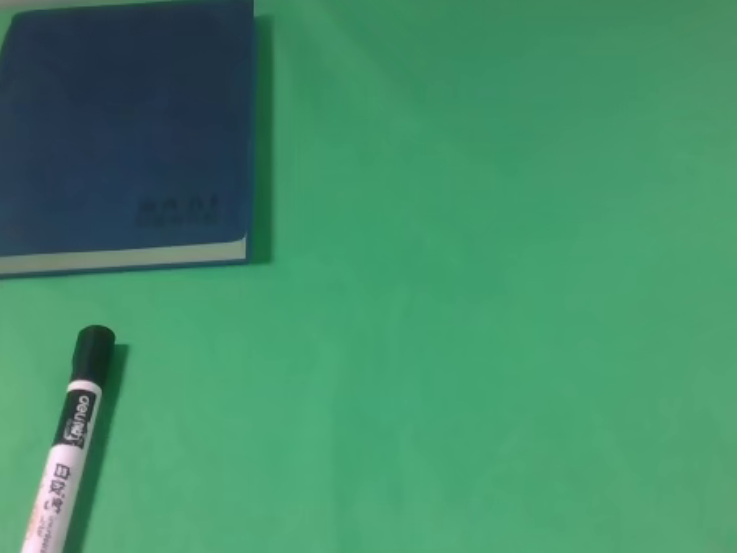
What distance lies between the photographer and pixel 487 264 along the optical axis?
0.487 metres

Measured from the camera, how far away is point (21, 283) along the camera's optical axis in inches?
19.31

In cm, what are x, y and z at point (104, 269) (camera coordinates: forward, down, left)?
(49.0, -0.4, 13.4)

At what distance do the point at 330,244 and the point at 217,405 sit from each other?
110mm

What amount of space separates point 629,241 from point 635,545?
0.166 m

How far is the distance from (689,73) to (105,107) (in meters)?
0.340

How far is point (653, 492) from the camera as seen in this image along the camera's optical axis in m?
0.399

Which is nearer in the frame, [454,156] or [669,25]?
[454,156]

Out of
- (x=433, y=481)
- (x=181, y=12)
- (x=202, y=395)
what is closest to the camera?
(x=433, y=481)

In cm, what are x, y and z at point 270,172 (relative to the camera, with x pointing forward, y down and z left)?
(54.1, -5.8, 5.5)

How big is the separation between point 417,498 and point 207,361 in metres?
0.120

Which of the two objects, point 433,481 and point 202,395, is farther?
point 202,395

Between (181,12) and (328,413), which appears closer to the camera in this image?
(328,413)

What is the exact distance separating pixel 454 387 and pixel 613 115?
213 mm

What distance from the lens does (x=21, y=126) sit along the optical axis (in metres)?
0.549

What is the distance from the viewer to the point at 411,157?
544mm

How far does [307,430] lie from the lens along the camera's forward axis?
1.393ft

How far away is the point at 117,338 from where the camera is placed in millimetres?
464

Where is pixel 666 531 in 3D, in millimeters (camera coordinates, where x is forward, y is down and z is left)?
(387, 99, -115)

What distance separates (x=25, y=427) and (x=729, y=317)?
324 mm

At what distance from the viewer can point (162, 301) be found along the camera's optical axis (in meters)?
0.479

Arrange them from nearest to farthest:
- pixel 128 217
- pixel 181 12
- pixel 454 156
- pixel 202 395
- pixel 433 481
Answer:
pixel 433 481
pixel 202 395
pixel 128 217
pixel 454 156
pixel 181 12

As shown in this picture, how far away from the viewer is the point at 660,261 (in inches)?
19.06
